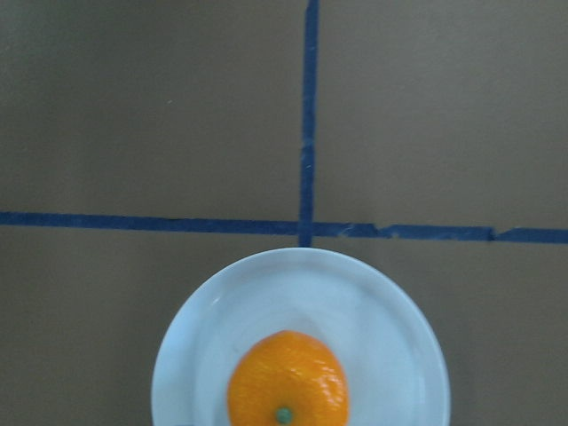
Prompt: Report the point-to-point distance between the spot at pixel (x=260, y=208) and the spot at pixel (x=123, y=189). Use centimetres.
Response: 10.1 centimeters.

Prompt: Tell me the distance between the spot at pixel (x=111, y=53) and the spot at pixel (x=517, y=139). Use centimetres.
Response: 30.1 centimeters.

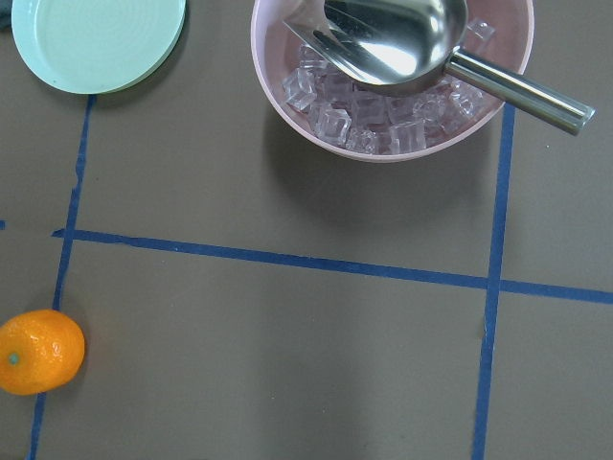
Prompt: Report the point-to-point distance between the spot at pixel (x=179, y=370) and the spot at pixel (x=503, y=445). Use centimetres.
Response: 29.0 centimeters.

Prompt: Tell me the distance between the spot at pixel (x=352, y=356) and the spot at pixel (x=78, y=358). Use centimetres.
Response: 25.1 centimeters.

